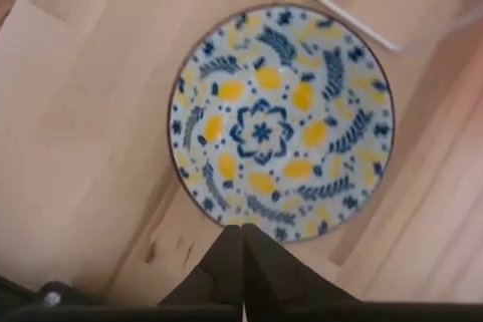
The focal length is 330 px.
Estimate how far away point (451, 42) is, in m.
0.228
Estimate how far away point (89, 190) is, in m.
0.212
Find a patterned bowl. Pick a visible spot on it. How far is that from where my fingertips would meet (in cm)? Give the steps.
Where the fingertips would meet: pixel (241, 238), depth ≈ 10.9 cm
Patterned bowl: pixel (280, 120), depth ≈ 21.2 cm
Forward = object depth - fingertip depth = 21.2 - 10.9 = 10.3 cm
Right of the fingertips ≈ 3.5 cm
Down from the fingertips ≈ -5.9 cm
Total distance = √(forward² + right² + down²) = √(10.3² + 3.5² + (-5.9)²) = 12.4 cm
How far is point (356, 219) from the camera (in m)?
0.234
